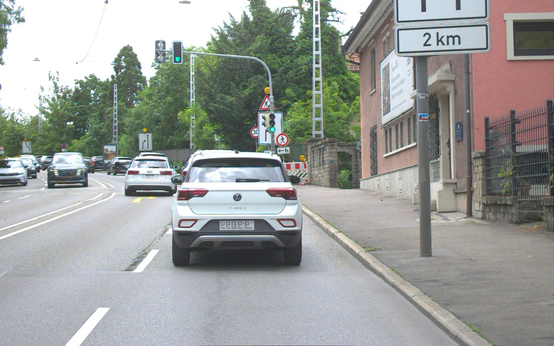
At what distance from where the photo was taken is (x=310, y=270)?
1303 cm

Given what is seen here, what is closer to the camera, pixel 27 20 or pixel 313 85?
pixel 313 85

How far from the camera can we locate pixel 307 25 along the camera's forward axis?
182 ft

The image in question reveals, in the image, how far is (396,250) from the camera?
1455 centimetres

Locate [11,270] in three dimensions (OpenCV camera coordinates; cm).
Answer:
(-344, 131, 1287)

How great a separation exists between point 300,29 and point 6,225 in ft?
126

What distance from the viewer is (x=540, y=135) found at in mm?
20165

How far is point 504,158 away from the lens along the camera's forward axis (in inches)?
742

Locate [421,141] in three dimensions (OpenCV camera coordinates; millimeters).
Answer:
(4053, -774, 27360)

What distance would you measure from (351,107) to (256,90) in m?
5.27

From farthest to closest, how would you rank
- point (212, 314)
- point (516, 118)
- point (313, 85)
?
point (313, 85) > point (516, 118) > point (212, 314)

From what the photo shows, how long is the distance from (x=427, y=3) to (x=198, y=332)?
20.9ft

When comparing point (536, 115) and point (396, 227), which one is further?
point (536, 115)

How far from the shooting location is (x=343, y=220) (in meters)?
21.1

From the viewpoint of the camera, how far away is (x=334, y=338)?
26.6 feet

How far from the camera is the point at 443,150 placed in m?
24.7

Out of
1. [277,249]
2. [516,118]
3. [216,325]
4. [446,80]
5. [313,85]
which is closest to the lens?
[216,325]

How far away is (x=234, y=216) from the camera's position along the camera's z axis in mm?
12395

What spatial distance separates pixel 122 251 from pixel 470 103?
9191 mm

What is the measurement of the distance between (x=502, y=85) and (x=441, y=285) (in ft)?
34.2

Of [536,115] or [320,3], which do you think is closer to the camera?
[536,115]

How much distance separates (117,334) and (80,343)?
1.48 feet

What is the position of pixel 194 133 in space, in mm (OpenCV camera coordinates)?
(-6428, -2806, 78476)
